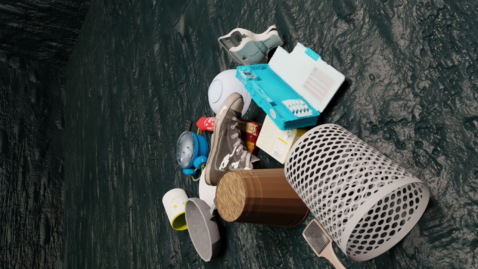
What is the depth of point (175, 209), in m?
1.035
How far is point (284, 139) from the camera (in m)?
0.734
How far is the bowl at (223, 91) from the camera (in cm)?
95.7
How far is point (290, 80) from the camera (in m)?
0.720
